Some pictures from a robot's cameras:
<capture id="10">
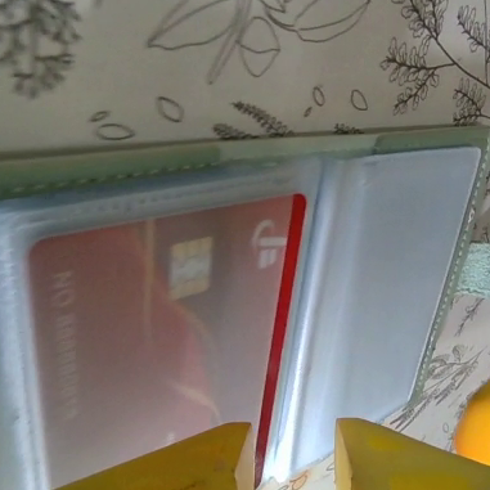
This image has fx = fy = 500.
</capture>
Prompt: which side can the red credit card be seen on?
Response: left

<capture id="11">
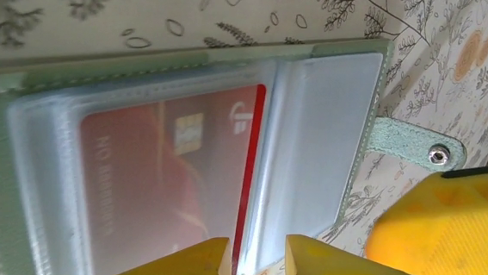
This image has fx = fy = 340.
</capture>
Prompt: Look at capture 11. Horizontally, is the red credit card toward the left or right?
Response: left

